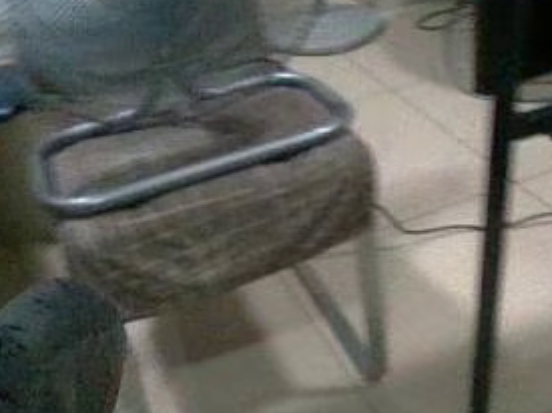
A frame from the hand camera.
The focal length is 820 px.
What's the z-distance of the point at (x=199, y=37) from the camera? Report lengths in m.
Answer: The point at (x=199, y=37) sits 0.931 metres from the camera.
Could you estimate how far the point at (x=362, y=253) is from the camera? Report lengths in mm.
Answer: The point at (x=362, y=253) has a depth from the camera of 1041 millimetres.
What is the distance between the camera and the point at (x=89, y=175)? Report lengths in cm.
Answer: The camera sees the point at (x=89, y=175) at a depth of 99.0 centimetres.
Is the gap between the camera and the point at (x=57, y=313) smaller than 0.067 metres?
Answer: No.
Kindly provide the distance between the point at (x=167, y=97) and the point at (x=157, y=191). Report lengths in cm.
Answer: distance from the point at (x=167, y=97) to the point at (x=157, y=191) is roughly 20.0 centimetres
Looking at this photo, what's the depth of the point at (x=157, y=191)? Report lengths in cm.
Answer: From the viewpoint of this photo, the point at (x=157, y=191) is 92.7 centimetres away.
